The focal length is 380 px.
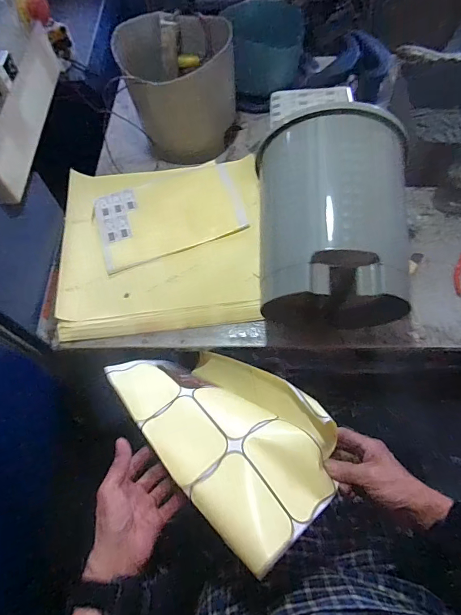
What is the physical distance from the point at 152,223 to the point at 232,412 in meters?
0.443

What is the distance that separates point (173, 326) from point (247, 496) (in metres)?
0.337

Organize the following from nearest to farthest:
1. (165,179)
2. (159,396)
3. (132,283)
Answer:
(159,396), (132,283), (165,179)

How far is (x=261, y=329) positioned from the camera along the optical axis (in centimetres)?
64.8

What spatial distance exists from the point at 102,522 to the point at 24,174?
51.1 cm

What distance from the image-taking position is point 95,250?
729 mm

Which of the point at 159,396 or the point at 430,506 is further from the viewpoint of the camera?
the point at 159,396

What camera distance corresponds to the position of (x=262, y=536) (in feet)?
1.234

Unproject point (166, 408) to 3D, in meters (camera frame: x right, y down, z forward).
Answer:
(-0.081, 0.130, 0.494)

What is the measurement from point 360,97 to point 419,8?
0.979 m

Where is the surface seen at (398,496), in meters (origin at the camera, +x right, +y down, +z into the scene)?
(0.171, 0.191, 0.382)

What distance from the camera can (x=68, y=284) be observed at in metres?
0.687

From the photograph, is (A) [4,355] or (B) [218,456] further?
(A) [4,355]

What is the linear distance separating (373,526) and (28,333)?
1.897ft

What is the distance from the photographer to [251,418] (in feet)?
1.550

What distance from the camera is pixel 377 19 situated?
151.0 centimetres

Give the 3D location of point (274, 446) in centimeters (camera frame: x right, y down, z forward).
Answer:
(5.0, 15.8, 43.3)

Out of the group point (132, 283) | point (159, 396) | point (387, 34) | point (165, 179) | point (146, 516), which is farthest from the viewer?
point (387, 34)

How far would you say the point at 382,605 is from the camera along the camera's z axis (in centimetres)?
37.6

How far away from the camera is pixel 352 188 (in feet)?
1.554

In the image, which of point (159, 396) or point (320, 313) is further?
point (320, 313)

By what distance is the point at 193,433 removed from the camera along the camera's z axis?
0.457 m

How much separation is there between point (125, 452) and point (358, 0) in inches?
74.07
